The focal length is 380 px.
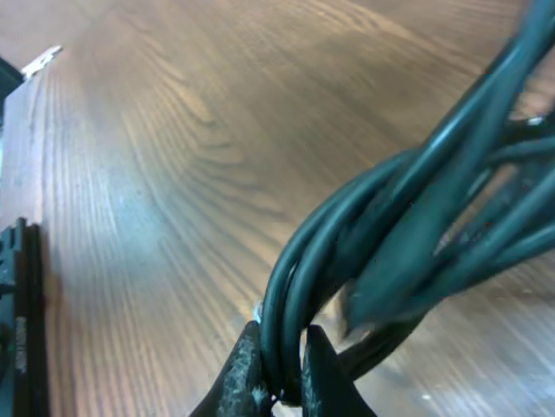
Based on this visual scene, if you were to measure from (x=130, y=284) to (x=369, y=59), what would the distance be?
246 millimetres

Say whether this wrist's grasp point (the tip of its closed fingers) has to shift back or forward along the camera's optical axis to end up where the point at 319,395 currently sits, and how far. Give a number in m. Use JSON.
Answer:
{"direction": "back", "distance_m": 0.034}

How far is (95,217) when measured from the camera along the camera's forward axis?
0.350 m

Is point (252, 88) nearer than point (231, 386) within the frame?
No

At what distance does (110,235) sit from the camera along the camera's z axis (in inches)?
12.83

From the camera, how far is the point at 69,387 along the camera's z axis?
263 millimetres

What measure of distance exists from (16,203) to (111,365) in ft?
0.942

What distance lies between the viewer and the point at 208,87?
14.51 inches

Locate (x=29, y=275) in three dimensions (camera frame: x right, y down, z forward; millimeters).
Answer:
(-210, 57, 329)

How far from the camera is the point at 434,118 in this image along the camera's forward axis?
0.227m

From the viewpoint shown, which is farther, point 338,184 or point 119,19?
point 119,19

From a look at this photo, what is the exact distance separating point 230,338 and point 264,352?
0.500ft

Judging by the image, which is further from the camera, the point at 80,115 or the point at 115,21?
the point at 115,21

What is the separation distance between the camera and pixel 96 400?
246mm

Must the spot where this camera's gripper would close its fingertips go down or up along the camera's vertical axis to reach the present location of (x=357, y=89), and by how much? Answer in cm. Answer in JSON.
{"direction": "up", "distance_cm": 12.1}

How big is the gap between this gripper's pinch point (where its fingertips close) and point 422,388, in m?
0.100

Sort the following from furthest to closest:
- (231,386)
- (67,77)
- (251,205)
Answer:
(67,77)
(251,205)
(231,386)

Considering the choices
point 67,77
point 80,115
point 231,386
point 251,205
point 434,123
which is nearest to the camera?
point 231,386

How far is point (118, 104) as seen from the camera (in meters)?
0.443

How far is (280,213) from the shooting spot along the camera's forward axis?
24.8 cm

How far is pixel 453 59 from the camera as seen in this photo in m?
0.242

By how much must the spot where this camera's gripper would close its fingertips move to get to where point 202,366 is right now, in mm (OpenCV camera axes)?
(-48, 57, 125)

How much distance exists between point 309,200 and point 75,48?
1.883ft

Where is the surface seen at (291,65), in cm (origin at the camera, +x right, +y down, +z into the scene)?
(1.3, -12.3, 32.2)

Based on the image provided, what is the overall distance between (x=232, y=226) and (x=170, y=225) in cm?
6.0

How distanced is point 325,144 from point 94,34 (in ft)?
1.762

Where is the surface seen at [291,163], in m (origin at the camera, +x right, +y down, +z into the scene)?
(0.011, -0.031, 0.265)
